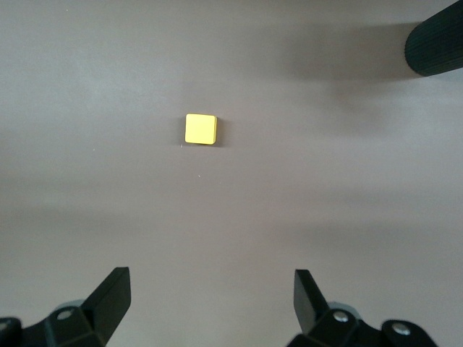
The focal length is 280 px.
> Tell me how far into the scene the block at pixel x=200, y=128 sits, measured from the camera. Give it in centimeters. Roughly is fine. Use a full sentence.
From where the picture was taken, the block at pixel x=200, y=128 is about 48 centimeters away.
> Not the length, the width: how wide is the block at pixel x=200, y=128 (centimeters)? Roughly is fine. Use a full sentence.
Edge to edge, the block at pixel x=200, y=128 spans 5 centimeters.
